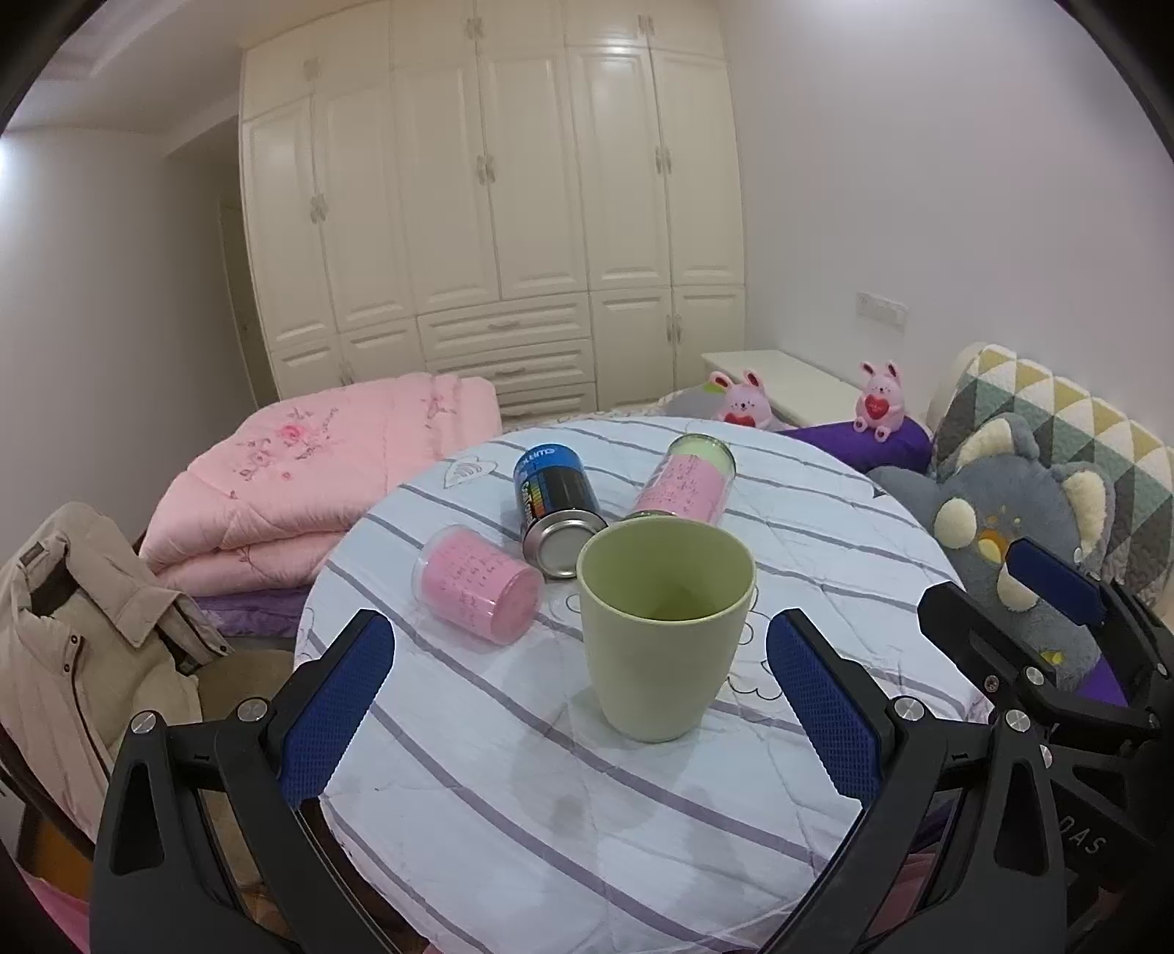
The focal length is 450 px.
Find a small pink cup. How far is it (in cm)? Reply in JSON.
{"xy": [478, 588], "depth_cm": 26.7}
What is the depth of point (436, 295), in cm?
183.6
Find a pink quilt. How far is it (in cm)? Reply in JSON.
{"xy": [258, 511], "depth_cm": 76.9}
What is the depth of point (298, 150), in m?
1.34
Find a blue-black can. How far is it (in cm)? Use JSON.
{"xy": [556, 498], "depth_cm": 33.1}
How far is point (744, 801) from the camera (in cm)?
17.0
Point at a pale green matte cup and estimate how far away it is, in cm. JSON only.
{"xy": [666, 588], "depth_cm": 23.7}
